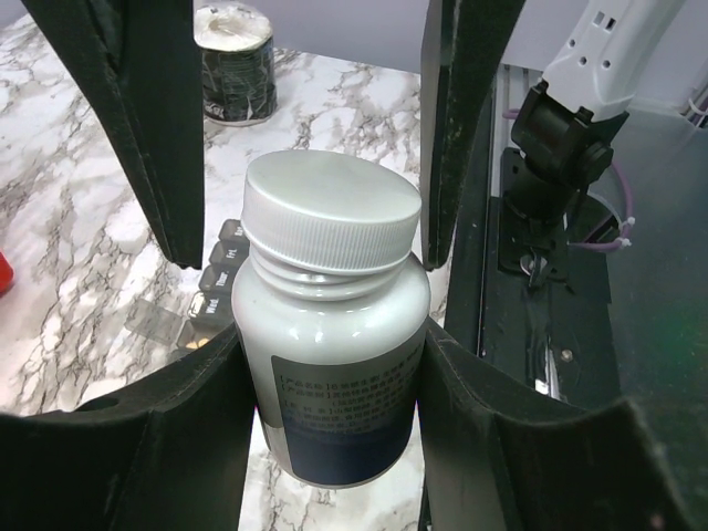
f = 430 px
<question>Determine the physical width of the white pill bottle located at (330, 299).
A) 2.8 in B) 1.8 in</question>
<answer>B)</answer>
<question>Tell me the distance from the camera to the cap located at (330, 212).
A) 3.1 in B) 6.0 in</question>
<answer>A)</answer>
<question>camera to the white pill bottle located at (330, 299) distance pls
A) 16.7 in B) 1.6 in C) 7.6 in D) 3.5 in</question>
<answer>D)</answer>
